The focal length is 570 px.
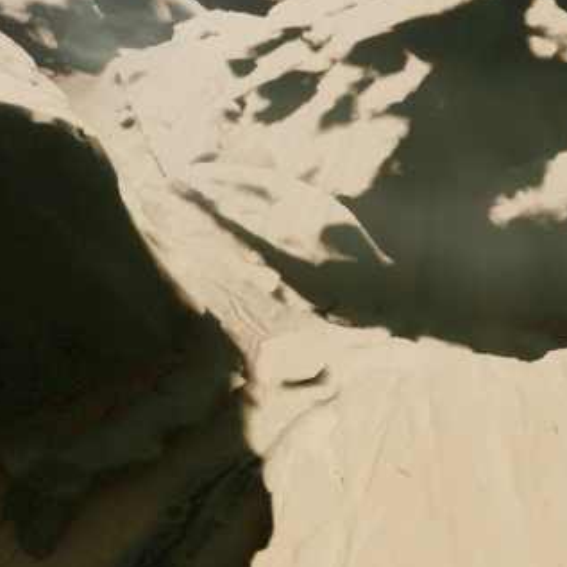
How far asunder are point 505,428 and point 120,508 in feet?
39.7

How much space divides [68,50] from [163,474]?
4459cm

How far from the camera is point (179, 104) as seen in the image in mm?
39132

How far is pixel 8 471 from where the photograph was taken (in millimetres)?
17685

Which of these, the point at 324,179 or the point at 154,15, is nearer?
the point at 324,179

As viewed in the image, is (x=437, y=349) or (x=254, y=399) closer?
(x=254, y=399)

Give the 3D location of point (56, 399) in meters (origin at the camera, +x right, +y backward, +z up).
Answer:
(-7.33, -19.82, -3.68)

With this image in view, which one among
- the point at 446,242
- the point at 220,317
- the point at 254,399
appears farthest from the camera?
the point at 446,242

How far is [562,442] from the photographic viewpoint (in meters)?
12.3

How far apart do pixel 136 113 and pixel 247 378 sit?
24.7m

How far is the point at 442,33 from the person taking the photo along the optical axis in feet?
101

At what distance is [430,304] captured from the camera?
111ft

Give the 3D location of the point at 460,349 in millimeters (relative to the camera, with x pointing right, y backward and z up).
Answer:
(10214, -32445, -3669)

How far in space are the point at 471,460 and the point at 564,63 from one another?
2699 cm

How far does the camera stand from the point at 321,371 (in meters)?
27.9

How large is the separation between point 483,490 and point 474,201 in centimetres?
2209

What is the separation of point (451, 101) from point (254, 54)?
15.1 m

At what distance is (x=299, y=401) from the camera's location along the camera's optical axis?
2513 cm

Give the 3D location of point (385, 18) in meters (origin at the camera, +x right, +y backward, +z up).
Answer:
(5.83, -30.93, 15.10)

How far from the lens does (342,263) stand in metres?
32.2

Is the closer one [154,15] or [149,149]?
[149,149]

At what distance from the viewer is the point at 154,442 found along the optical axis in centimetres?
2040

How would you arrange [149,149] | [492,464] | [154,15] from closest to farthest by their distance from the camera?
[492,464] < [149,149] < [154,15]
